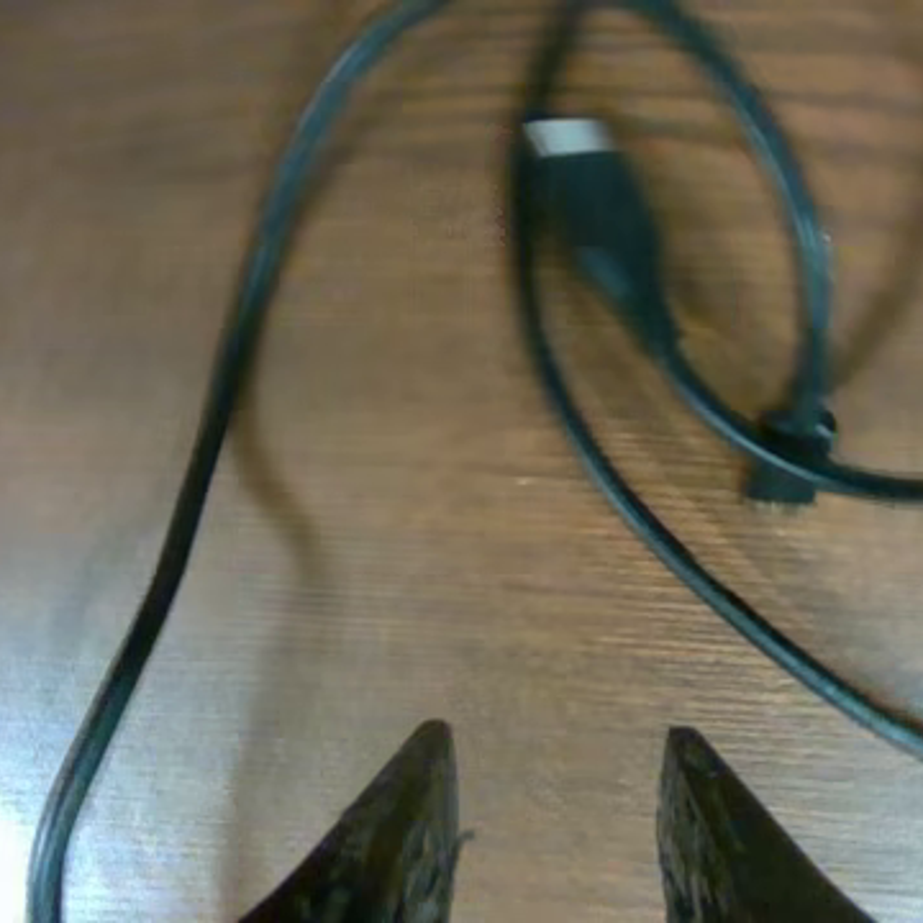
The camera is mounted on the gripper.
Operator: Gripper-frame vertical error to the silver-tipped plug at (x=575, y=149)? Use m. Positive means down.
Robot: -0.058
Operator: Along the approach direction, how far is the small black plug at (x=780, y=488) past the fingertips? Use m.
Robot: 0.087
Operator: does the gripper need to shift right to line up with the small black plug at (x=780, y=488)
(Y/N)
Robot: Y
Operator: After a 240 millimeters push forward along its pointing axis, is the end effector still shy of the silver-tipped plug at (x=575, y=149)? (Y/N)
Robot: N
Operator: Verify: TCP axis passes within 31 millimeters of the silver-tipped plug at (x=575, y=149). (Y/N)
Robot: N
